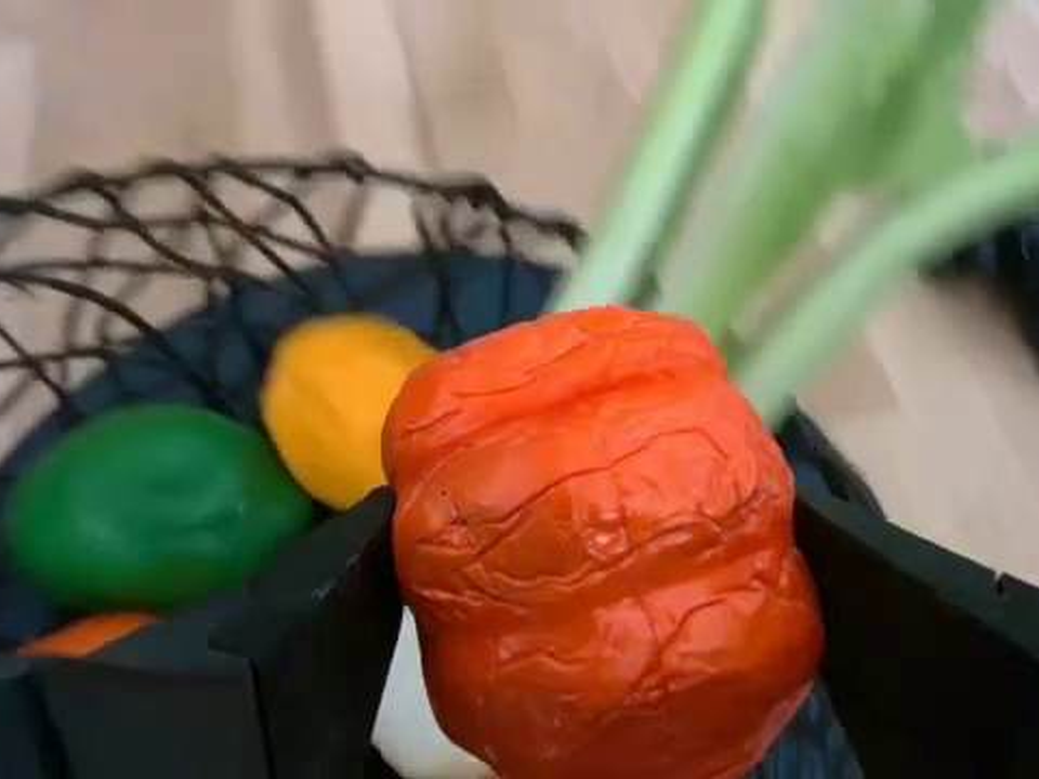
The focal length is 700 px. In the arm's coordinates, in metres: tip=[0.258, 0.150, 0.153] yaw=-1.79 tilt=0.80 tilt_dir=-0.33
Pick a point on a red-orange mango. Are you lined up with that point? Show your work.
Red-orange mango: pixel (596, 520)
Where the gripper would land if lowered straight down: (589, 513)
Error right in the picture: about -0.004 m
Error up in the picture: about -0.008 m
Picture right, in the arm's axes = (cos(yaw), sin(yaw)) = (cos(-1.79), sin(-1.79)) = (-0.217, -0.976)
Picture up, in the arm's axes = (-sin(yaw), cos(yaw)) = (0.976, -0.217)
Move = error right * picture right + error up * picture up = -0.004 * (-0.217, -0.976) + (-0.008) * (0.976, -0.217) = (-0.007, 0.006) m
Target = tip + move = (0.258, 0.150) + (-0.007, 0.006) = (0.251, 0.156) m
Length of the move = sqrt((-0.007)^2 + 0.006^2) = 0.009 m
Lined up (within 0.02 m)? 0.009 < 0.02, so yes
